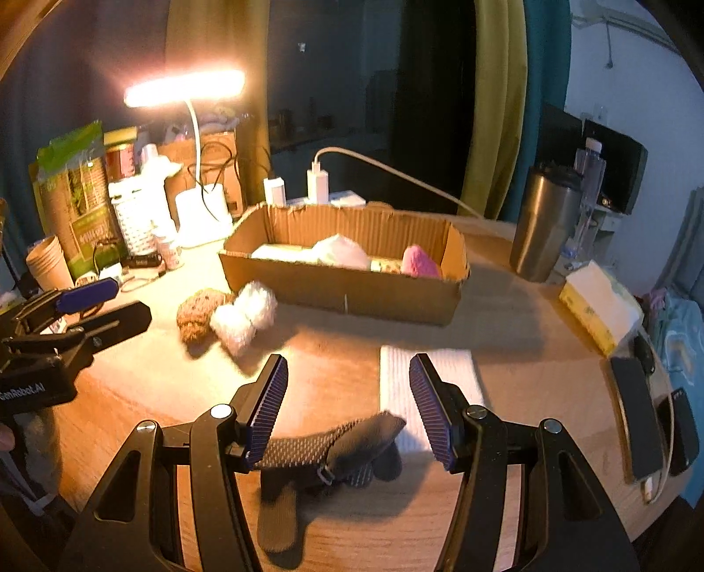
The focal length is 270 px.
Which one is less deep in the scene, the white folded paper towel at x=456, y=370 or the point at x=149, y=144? The white folded paper towel at x=456, y=370.
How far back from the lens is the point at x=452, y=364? 23.1 cm.
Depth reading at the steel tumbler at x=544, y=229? 28.3 cm.
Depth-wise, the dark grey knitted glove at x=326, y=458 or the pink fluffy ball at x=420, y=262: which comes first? The dark grey knitted glove.
